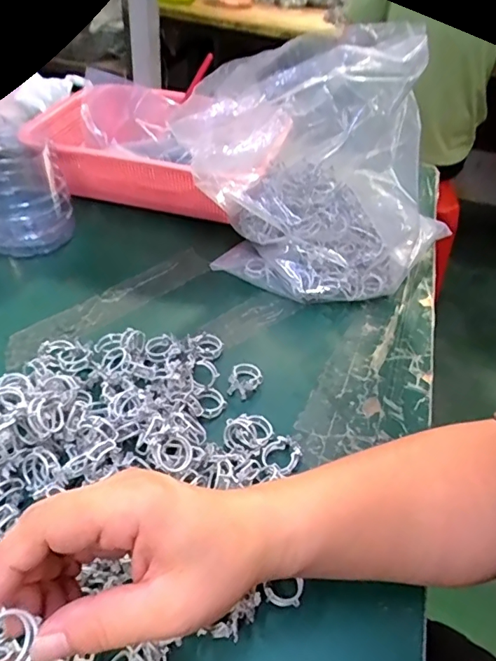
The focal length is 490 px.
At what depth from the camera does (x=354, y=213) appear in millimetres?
523

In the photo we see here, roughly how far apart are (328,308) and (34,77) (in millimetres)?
511

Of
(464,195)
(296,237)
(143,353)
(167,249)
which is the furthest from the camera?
(464,195)

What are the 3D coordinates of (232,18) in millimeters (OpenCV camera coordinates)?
(-40, -832, 1300)

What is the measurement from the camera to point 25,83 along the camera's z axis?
2.059 ft

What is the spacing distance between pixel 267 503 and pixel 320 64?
339 mm

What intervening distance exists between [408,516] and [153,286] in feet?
1.10

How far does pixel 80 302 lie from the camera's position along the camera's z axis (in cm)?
47.5

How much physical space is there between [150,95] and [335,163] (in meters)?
0.28

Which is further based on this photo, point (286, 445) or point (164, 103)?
point (164, 103)

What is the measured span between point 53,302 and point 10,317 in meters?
0.04

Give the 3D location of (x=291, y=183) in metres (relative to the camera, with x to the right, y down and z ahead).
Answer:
(0.046, -0.155, 0.516)

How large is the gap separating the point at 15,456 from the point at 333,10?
4.681 feet

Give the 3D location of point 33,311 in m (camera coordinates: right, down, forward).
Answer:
(-0.203, -0.018, 0.463)

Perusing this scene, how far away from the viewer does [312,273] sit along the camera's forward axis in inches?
18.94

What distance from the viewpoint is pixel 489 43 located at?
774 mm

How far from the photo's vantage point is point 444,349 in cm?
140.8

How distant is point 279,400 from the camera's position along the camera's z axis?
40.0cm

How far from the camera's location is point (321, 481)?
26.3 centimetres

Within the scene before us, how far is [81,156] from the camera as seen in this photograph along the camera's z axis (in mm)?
566

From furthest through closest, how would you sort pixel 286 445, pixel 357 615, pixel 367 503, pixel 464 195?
pixel 464 195, pixel 286 445, pixel 357 615, pixel 367 503

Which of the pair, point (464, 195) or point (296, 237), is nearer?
point (296, 237)

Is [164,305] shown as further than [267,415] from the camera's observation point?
Yes
